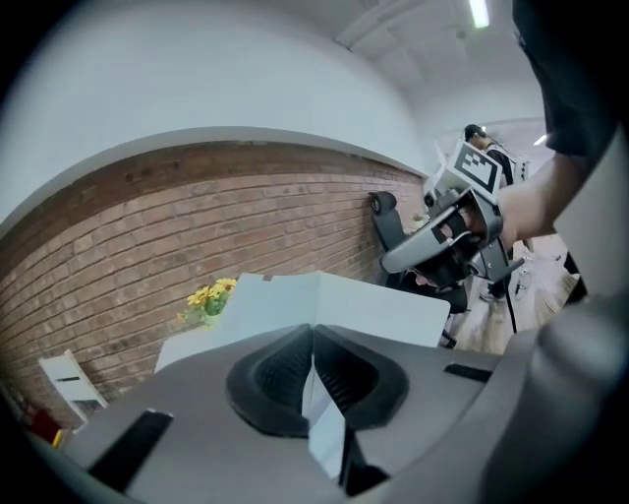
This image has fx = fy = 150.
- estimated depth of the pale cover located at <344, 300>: 51.5 cm
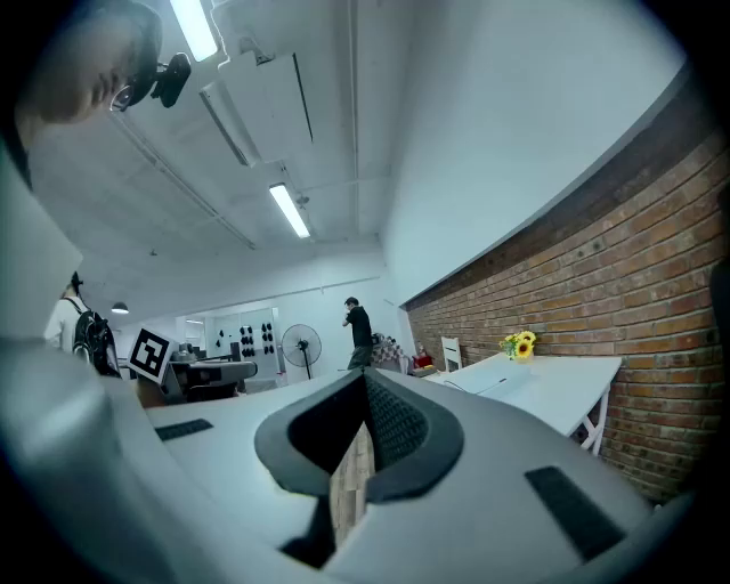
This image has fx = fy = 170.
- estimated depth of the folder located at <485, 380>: 64.2 cm
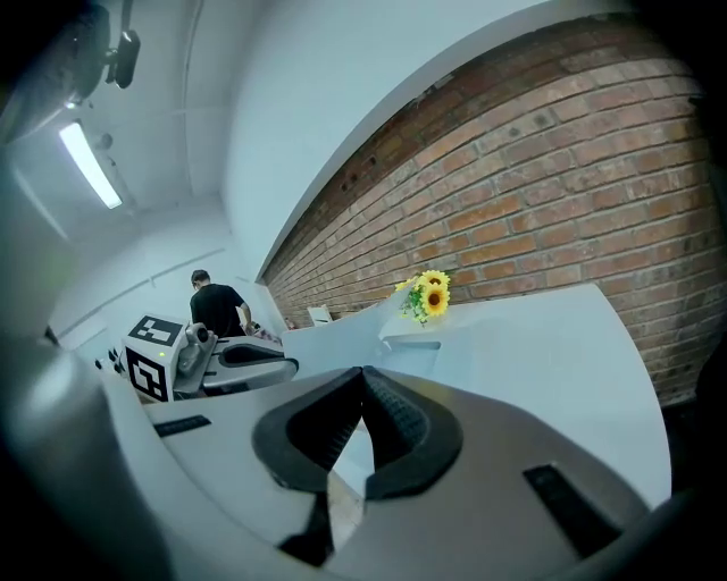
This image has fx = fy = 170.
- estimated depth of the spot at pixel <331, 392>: 7.1 cm
